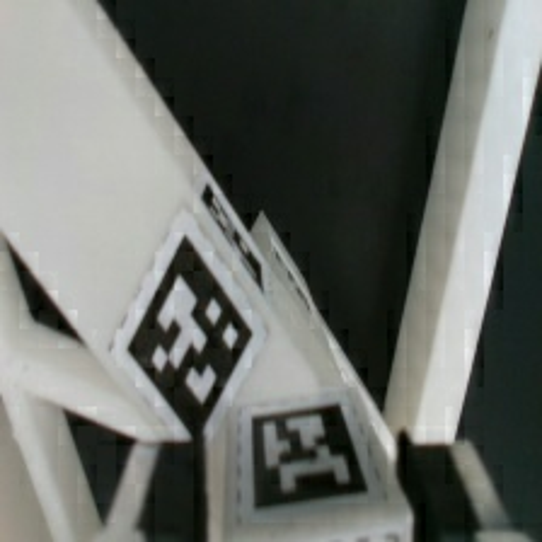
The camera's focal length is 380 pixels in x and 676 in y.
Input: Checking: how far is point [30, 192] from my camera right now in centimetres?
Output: 7.7
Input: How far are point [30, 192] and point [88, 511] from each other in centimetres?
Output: 5.5
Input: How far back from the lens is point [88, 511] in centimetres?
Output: 10.6
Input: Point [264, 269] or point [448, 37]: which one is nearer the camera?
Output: point [264, 269]
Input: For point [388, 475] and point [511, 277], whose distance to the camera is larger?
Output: point [511, 277]
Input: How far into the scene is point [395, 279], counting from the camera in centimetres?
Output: 19.7
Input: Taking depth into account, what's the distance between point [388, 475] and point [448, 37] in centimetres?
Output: 15.8
